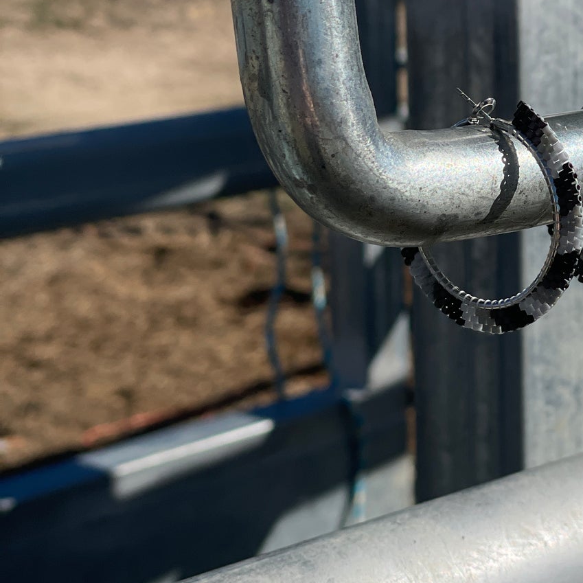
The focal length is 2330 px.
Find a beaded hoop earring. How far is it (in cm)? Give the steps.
Location: (559, 234)
Edges: (483, 332), (549, 128)
Size in pixels = sqrt((549 - 483)^2 + (332 - 128)^2) = 214 px
Physical size: about 4.2 cm
Depth = focal length * physical size / size in pixels = 2330 * 4.2 / 214 = 45.7 cm
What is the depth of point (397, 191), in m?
0.440
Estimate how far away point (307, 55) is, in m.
0.428
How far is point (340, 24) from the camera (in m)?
0.431
